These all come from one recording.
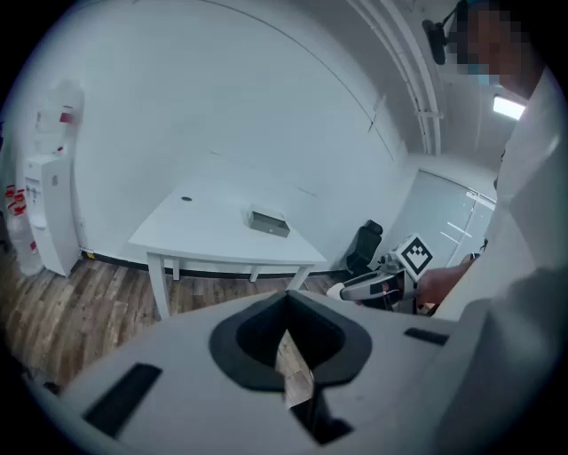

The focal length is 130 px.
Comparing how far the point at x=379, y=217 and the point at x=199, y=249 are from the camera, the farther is the point at x=379, y=217.
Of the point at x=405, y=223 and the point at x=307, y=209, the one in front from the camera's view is the point at x=307, y=209.
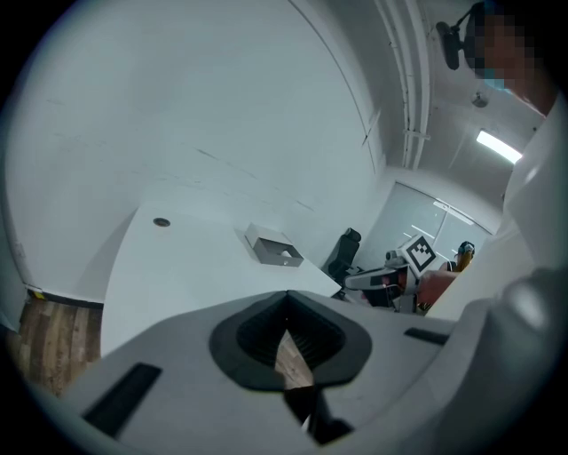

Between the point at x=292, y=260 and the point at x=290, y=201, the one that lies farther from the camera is the point at x=290, y=201.
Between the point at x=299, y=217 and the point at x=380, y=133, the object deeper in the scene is the point at x=380, y=133.
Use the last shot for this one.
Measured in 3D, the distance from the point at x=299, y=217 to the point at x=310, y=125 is 633mm.
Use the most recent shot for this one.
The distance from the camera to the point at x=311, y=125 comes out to 670mm.
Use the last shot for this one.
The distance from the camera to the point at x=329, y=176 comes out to 1004mm.
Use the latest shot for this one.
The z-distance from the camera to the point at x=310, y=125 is 661mm.
